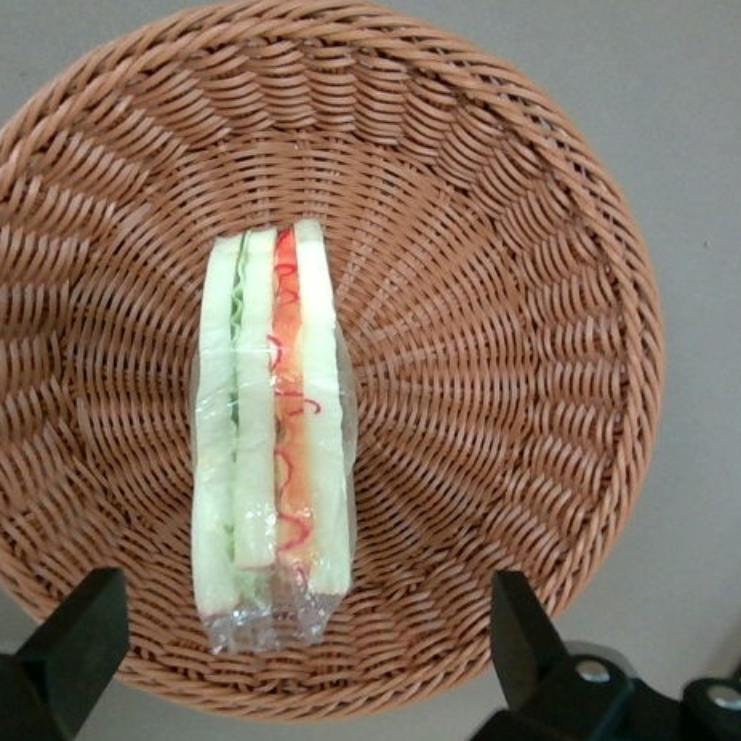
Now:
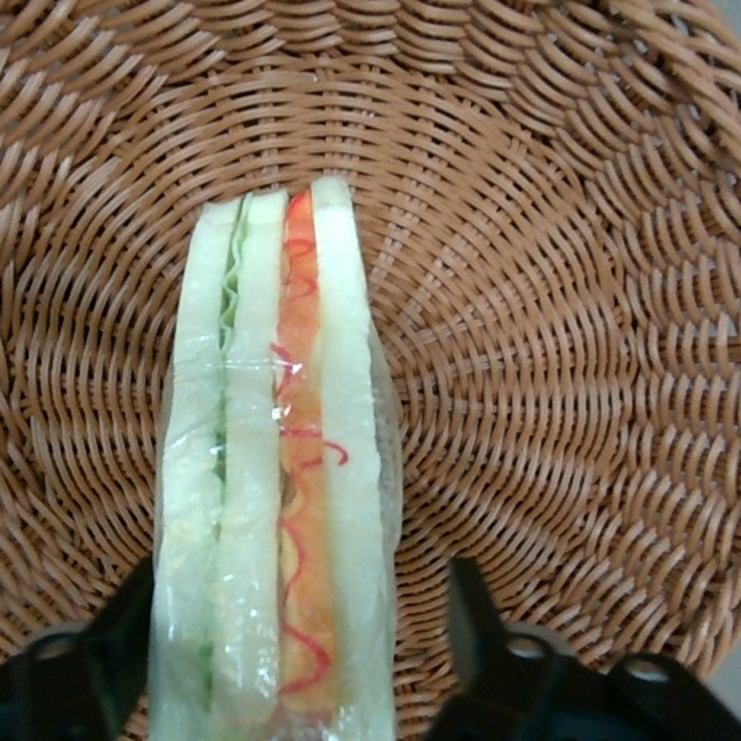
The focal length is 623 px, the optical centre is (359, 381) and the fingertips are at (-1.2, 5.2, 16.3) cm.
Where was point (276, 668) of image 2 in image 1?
[275, 535]
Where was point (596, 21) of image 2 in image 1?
[487, 118]
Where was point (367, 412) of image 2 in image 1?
[333, 379]
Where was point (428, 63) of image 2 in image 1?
[378, 137]
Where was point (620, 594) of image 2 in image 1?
[527, 529]
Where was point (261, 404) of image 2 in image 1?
[262, 374]
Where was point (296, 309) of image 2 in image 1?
[285, 312]
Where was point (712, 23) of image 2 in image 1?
[564, 123]
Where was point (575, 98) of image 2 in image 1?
[481, 165]
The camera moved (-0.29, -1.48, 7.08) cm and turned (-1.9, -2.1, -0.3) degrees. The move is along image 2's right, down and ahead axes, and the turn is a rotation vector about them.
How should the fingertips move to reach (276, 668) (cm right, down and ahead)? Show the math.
In image 1: (275, 535)
Lens distortion: small
With the camera's turn undone = (275, 535) rotated by (1.9, 2.1, 0.3) degrees = (298, 512)
Parallax in y = 512 - 668 = -156 px
Pixels from centre = 512 - 381 = 131 px
Depth = (focal length * move down - pixels from centre * move ahead) / parallax = (623 * (-1.48) - 131 * 7.08) / (-156) = (-922.04 - 927.48) / (-156) = -1849.52 / (-156) = 11.9 cm
Right of the camera = (x - centre x) * depth / focal length = (276 - 359) * 11.9 / 623 = -1.6 cm
Down from the camera = (y - centre y) * depth / focal length = (668 - 381) * 11.9 / 623 = 5.5 cm
From the fingertips = (right, down, depth) - fingertips = (-1.6, 5.5, 11.9) - (-1.2, 5.2, 16.3) = (-0.4, 0.3, -4.4) cm
Would the fingertips close on that exact spot? maybe
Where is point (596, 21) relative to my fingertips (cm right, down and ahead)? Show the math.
In image 1: (487, 118)
Lens distortion: small
With the camera's turn undone = (487, 118) rotated by (1.9, 2.1, 0.3) degrees = (515, 92)
Parallax in x = 515 - 596 = -81 px
Pixels from centre = 515 - 359 = 156 px
Depth = (focal length * move right - pixels from centre * move ahead) / parallax = (623 * (-0.29) - 156 * 7.08) / (-81) = (-180.67 - 1104.48) / (-81) = -1285.15 / (-81) = 15.9 cm
Right of the camera = (x - centre x) * depth / focal length = (596 - 359) * 15.9 / 623 = 6.0 cm
Down from the camera = (y - centre y) * depth / focal length = (21 - 381) * 15.9 / 623 = -9.2 cm
From the fingertips = (right, down, depth) - fingertips = (6.0, -9.2, 15.9) - (-1.2, 5.2, 16.3) = (7.2, -14.4, -0.4) cm
Would the fingertips close on that exact spot? no
